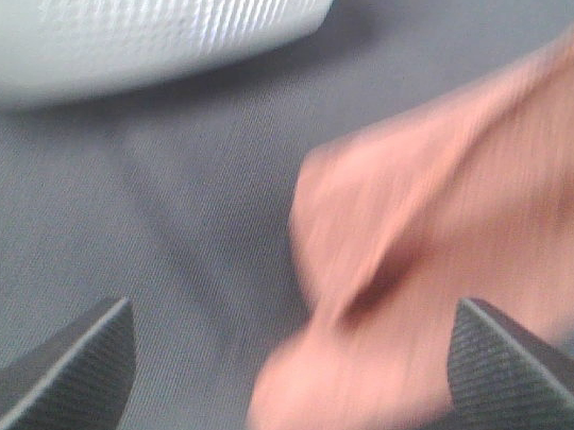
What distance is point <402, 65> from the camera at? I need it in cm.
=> Somewhere near 47 centimetres.
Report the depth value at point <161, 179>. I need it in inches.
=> 14 inches from the camera.
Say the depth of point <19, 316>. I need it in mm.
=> Somewhere near 281 millimetres.
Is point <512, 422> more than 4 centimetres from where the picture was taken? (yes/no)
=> Yes
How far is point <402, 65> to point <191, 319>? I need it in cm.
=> About 30 centimetres.
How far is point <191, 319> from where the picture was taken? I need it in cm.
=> Around 31 centimetres.
